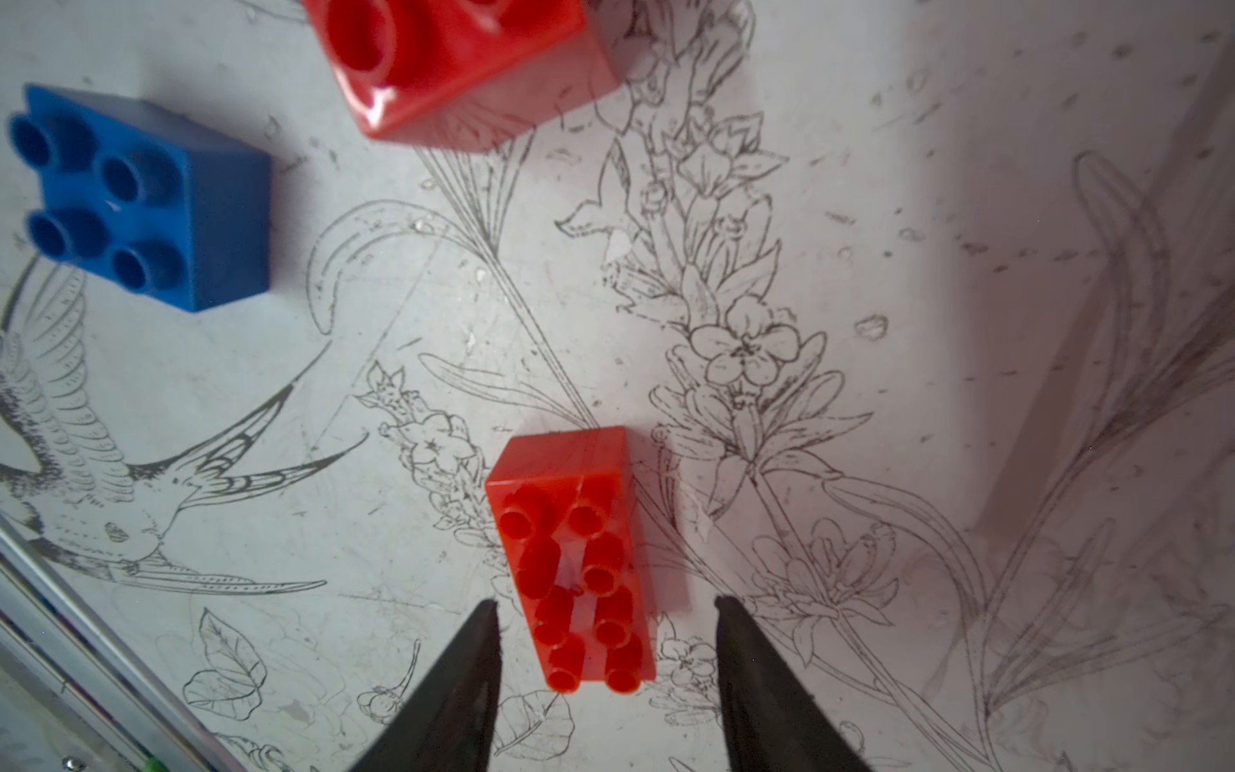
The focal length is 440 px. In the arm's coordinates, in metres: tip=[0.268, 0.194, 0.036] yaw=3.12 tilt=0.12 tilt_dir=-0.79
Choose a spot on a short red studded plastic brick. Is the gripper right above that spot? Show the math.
Short red studded plastic brick: at (559, 480)
Going straight down, the gripper lands at: (611, 598)
Error right in the picture ≈ -0.012 m
Error up in the picture ≈ 0.026 m
Picture right, in the arm's axes = (cos(yaw), sin(yaw)) = (cos(3.12), sin(3.12)) = (-1.000, 0.022)
Picture up, in the arm's axes = (-sin(yaw), cos(yaw)) = (-0.022, -1.000)
Move = error right × picture right + error up × picture up = -0.012 × (-1.000, 0.022) + 0.026 × (-0.022, -1.000) = (0.011, -0.026) m
New position = tip + move = (0.268, 0.194) + (0.011, -0.026) = (0.279, 0.168) m
Distance to move = √(0.011² + (-0.026)²) = 0.028 m
Lined up (within 0.02 m)? 0.028 ≥ 0.02, so no
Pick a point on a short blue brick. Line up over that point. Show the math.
Short blue brick: at (156, 191)
Going straight down, the gripper lands at: (611, 598)
Error right in the picture ≈ -0.085 m
Error up in the picture ≈ 0.082 m
Picture right, in the arm's axes = (cos(yaw), sin(yaw)) = (cos(3.12), sin(3.12)) = (-1.000, 0.022)
Picture up, in the arm's axes = (-sin(yaw), cos(yaw)) = (-0.022, -1.000)
Move = error right × picture right + error up × picture up = -0.085 × (-1.000, 0.022) + 0.082 × (-0.022, -1.000) = (0.083, -0.084) m
New position = tip + move = (0.268, 0.194) + (0.083, -0.084) = (0.351, 0.110) m
Distance to move = √(0.083² + (-0.084)²) = 0.118 m
Lined up already (within 0.02 m)? 0.118 ≥ 0.02, so no
